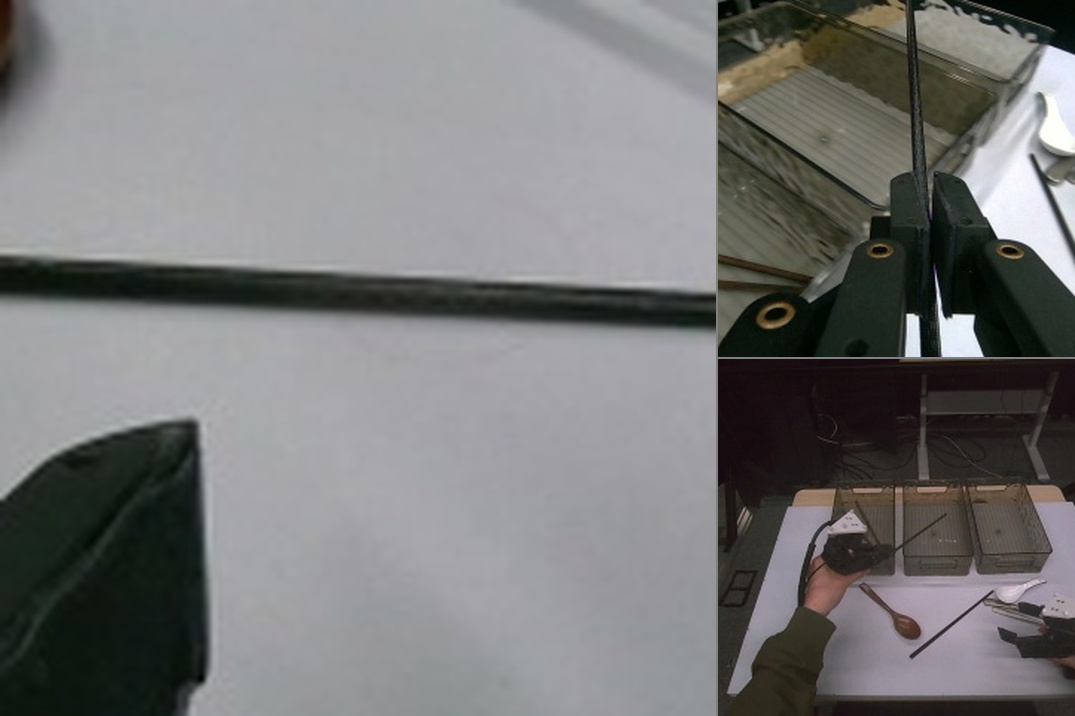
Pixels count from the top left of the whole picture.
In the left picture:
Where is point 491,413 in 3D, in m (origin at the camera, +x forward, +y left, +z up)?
(0.172, -0.019, -0.008)

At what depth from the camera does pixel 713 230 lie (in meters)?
0.19

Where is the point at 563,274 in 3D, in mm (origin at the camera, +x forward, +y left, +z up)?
(189, -33, 13)

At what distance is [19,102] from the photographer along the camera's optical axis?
250 millimetres

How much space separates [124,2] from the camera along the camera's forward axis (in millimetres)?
271

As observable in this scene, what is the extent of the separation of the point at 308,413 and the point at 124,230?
5.8cm

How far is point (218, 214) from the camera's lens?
8.46 inches

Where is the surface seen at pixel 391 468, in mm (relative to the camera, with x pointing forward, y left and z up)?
(168, -5, -15)

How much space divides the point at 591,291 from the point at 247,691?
0.08m

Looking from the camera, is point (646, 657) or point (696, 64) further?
point (696, 64)

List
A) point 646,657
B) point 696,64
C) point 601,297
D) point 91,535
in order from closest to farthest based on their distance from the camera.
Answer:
1. point 91,535
2. point 646,657
3. point 601,297
4. point 696,64

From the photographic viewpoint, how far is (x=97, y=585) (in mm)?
75

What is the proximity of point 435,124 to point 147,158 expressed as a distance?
0.175ft

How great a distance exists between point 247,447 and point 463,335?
36 mm

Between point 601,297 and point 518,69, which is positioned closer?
point 601,297

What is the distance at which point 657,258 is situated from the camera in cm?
18.8

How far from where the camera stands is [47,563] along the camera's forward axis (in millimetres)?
73

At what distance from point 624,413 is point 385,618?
4.5cm

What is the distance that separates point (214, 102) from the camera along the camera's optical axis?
9.39 inches

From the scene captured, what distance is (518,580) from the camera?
0.15 m

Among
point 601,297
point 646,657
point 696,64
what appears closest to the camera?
point 646,657

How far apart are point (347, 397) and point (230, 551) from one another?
0.03 meters
